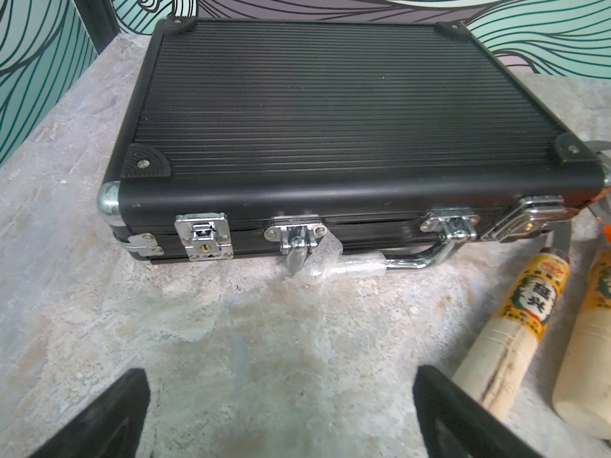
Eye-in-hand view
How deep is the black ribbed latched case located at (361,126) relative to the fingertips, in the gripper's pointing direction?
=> Looking down the gripper's axis, the fingertips are behind the black ribbed latched case located at (361,126) by 11.8cm.
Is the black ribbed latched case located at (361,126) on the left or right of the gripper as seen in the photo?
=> Aligning the TCP with the black ribbed latched case located at (361,126) requires a shift to the right.
